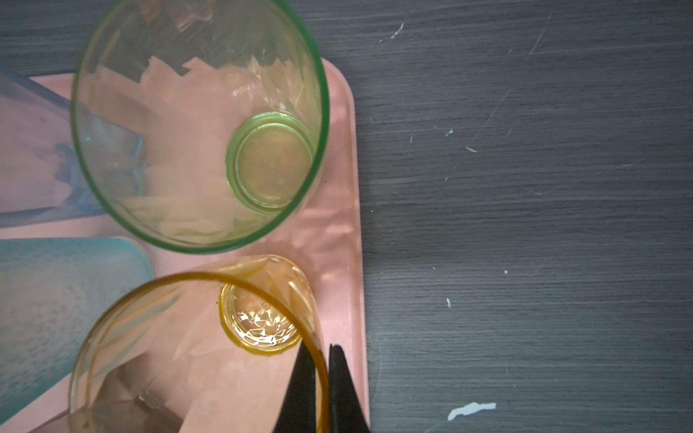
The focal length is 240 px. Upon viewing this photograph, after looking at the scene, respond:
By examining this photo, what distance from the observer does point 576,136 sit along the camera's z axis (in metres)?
0.158

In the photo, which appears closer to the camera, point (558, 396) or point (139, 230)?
point (139, 230)

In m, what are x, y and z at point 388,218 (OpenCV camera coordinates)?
(0.039, 0.000, 0.166)

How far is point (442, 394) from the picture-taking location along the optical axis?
16.8cm

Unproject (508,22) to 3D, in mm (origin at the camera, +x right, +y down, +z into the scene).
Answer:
(115, -120, 158)

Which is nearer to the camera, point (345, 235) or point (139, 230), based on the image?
point (139, 230)

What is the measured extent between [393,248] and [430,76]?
0.111 metres

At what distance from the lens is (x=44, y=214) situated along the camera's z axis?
0.396ft

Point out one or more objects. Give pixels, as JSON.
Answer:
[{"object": "amber glass", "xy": [259, 319]}]

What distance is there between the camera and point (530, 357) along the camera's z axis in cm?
16.4

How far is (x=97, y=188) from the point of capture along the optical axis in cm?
7.6

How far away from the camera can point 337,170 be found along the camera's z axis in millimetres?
164

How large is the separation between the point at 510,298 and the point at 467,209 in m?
0.064

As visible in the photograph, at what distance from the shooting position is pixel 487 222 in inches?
6.39

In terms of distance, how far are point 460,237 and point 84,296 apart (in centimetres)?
21.6

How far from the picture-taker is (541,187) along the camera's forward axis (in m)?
0.160
